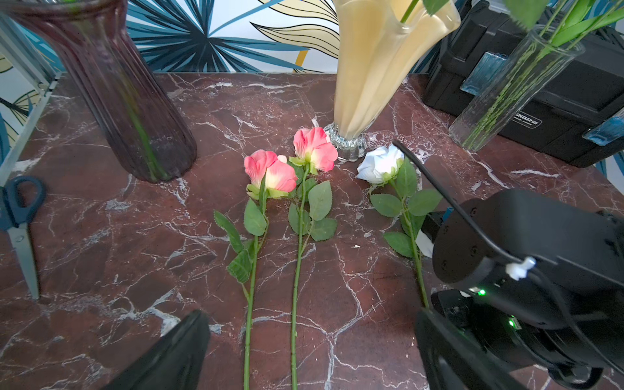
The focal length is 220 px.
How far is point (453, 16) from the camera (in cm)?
22.5
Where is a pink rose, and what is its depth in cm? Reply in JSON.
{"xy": [263, 163], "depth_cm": 31.7}
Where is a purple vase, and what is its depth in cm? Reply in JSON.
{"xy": [150, 140], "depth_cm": 28.1}
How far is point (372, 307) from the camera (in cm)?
29.2
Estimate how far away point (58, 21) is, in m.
0.164
